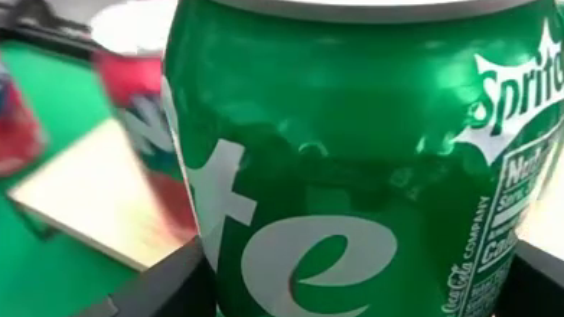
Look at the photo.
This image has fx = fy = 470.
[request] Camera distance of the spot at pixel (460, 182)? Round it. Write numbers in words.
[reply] six centimetres
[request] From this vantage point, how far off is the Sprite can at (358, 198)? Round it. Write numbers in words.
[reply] six centimetres
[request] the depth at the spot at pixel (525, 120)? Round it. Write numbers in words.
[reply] six centimetres
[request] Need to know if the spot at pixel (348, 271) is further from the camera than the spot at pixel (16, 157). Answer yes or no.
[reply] no
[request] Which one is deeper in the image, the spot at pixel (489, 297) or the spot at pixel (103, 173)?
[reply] the spot at pixel (103, 173)
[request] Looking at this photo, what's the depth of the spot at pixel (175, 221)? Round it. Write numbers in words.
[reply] twenty-six centimetres
